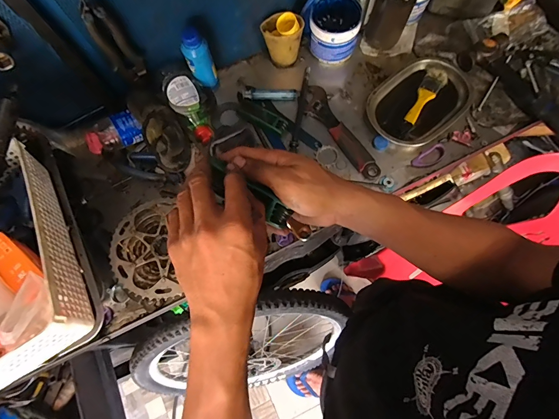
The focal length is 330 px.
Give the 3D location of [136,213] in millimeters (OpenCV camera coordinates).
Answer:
(-260, 7, 607)

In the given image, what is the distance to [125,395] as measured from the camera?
1.371 m

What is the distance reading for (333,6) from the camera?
70.7 centimetres

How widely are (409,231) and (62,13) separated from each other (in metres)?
0.581

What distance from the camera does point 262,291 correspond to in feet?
2.719

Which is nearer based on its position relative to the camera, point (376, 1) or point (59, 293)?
point (59, 293)

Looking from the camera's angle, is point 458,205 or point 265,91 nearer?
point 265,91

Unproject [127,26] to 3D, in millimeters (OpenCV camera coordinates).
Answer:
(-254, -306, 558)

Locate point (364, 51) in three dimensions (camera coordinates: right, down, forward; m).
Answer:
(0.188, -0.351, 0.739)

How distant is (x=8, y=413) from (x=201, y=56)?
721 mm

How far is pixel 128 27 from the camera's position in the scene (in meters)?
0.565

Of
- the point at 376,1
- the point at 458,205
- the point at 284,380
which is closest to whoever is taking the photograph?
the point at 376,1

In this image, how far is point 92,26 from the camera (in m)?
0.510

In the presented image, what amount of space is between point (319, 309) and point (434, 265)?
532mm

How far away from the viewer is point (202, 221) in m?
0.280

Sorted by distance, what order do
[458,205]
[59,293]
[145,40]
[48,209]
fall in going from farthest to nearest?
[458,205] → [145,40] → [48,209] → [59,293]

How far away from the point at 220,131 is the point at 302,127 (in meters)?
0.172

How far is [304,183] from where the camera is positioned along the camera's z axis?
32.7cm

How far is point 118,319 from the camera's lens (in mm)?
613

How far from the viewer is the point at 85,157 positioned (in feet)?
2.268

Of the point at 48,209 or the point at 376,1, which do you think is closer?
the point at 48,209

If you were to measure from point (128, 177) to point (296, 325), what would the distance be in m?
0.727

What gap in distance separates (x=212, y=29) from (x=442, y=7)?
506 millimetres
